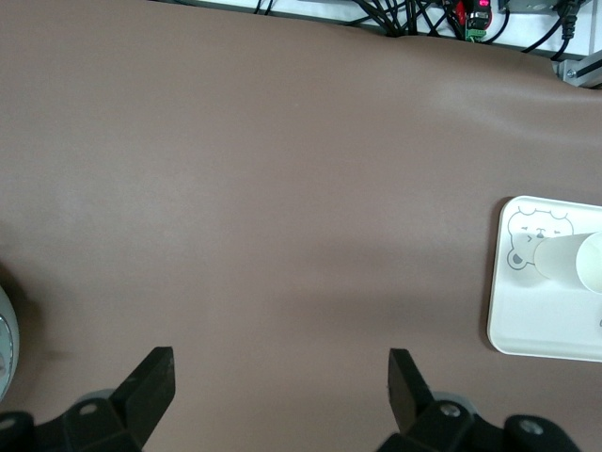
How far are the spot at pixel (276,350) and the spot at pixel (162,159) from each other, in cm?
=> Just about 28.6 cm.
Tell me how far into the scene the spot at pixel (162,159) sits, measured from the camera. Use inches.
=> Approximately 18.2 in.
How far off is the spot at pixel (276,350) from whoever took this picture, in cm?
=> Looks like 47.7 cm.
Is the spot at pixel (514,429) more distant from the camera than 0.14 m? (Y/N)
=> N.
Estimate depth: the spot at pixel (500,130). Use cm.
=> The camera is 51.4 cm from the spot at pixel (500,130).
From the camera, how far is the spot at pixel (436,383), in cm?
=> About 50.2 cm from the camera.
